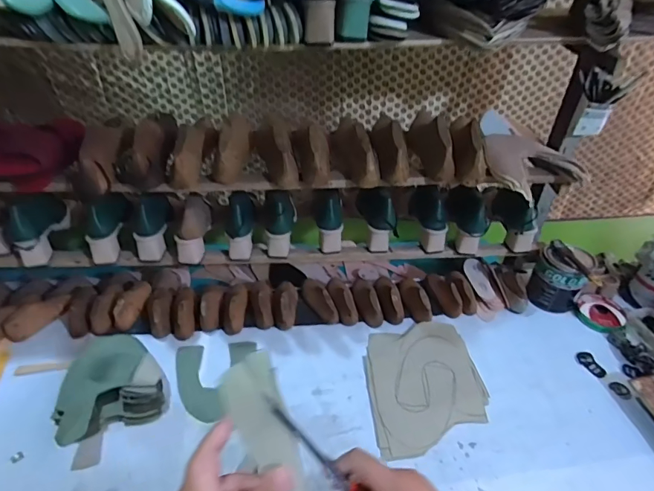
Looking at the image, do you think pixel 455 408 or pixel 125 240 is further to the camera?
pixel 125 240

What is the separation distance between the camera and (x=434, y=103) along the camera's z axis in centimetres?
110.5

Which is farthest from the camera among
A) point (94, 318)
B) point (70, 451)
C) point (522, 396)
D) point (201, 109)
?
point (201, 109)

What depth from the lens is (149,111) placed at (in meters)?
1.054

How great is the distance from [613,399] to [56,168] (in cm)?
115.0

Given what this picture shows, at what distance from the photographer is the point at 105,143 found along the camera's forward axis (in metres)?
0.787

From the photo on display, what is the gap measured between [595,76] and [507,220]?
0.330 m

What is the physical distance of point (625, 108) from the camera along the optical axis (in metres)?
1.163

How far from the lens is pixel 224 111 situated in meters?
1.071

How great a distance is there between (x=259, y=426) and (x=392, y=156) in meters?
0.575

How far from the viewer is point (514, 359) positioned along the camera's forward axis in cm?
86.0

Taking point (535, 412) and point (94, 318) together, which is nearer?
point (535, 412)

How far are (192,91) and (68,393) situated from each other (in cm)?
71.3

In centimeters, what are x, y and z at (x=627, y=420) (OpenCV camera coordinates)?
(54.7, 31.8, 76.5)

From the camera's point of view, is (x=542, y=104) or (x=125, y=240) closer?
(x=125, y=240)

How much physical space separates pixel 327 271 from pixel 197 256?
0.451 metres

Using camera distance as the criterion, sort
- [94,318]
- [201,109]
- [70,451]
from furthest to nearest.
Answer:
[201,109] > [94,318] > [70,451]

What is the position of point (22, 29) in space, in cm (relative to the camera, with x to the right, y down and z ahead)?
(-42.8, -30.4, 59.2)

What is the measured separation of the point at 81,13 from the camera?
566 millimetres

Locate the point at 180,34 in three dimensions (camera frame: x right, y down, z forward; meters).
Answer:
(-0.210, -0.303, 0.605)

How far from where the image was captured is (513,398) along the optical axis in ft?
2.602

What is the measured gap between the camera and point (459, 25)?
640 millimetres

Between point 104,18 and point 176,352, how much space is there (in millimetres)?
596
